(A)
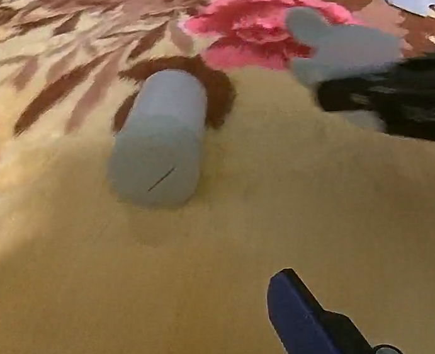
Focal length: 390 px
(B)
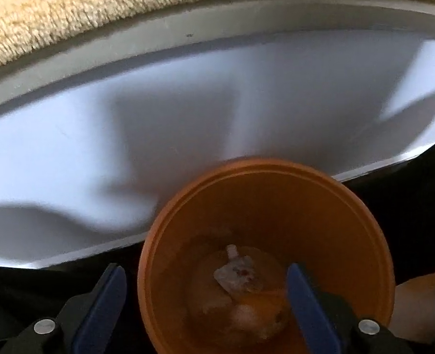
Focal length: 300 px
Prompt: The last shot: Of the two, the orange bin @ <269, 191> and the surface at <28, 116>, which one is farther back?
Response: The orange bin @ <269, 191> is farther.

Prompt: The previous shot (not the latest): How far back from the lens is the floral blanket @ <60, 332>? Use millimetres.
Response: Maybe 142 mm.

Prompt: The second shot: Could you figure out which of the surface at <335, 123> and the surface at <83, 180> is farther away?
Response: I think the surface at <335, 123>.

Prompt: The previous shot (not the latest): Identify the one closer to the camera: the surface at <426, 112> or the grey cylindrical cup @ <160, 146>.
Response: The nearer one is the surface at <426, 112>.

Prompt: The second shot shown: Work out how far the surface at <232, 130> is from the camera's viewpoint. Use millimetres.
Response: The camera is 255 mm from the surface at <232, 130>.

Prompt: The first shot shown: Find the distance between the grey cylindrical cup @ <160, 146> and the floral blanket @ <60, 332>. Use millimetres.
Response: Best guess: 100 mm.

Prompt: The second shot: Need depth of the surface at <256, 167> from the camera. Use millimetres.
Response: About 286 mm from the camera.

